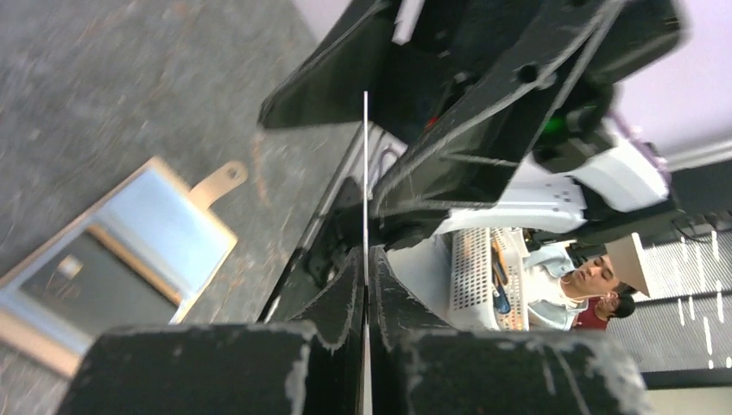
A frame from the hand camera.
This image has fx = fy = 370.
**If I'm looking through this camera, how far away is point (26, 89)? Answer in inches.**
~9.7 in.

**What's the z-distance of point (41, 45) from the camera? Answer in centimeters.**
~26.2 cm.

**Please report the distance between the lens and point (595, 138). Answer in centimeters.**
~28.5 cm.

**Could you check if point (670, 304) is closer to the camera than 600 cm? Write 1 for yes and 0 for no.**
1

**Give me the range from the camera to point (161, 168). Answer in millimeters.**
~313 mm.

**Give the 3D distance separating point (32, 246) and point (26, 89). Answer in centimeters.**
~10.7 cm.

